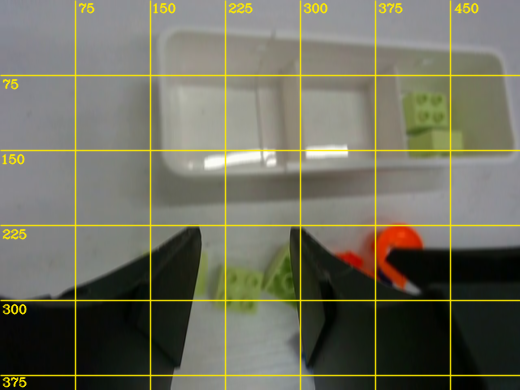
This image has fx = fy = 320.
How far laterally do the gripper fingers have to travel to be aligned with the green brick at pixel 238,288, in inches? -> left 0.4
